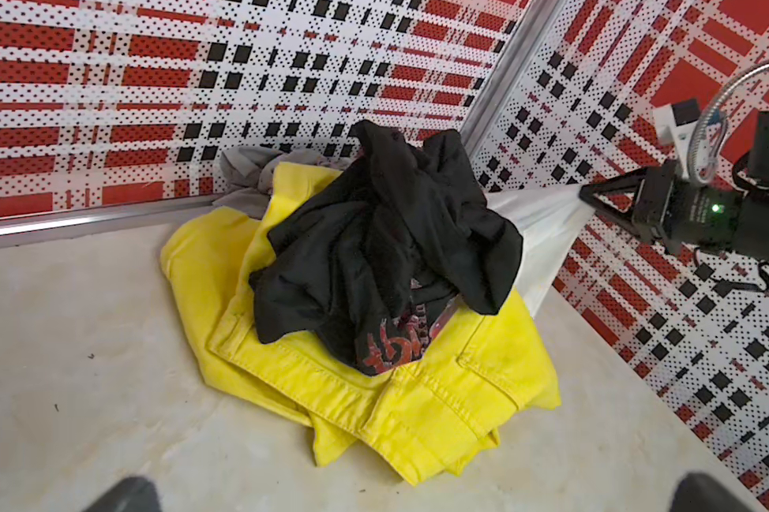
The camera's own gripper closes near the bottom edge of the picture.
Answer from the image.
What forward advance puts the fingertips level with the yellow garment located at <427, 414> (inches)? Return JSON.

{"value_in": 11.3}

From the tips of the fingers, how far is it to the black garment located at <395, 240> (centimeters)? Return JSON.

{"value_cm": 38.6}

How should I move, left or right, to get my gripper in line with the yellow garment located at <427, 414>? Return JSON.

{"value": "right"}

